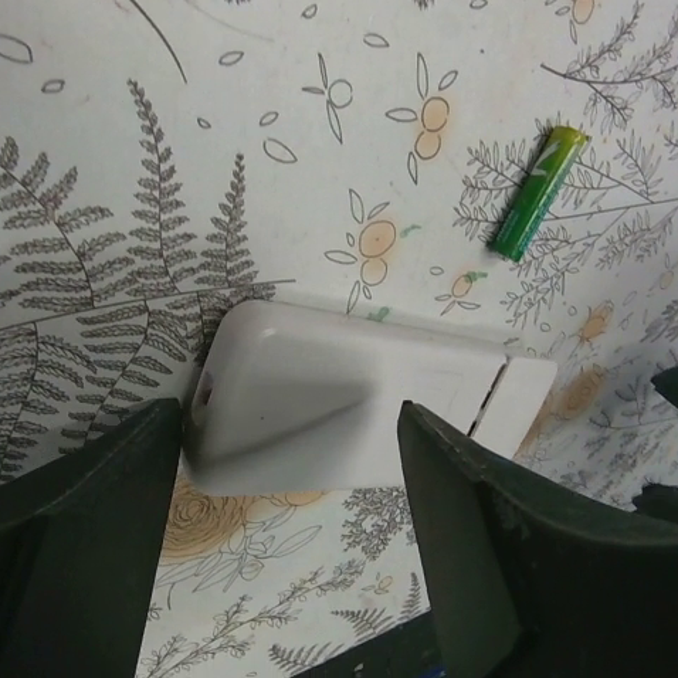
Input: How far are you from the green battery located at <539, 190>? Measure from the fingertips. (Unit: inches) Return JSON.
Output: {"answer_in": 4}
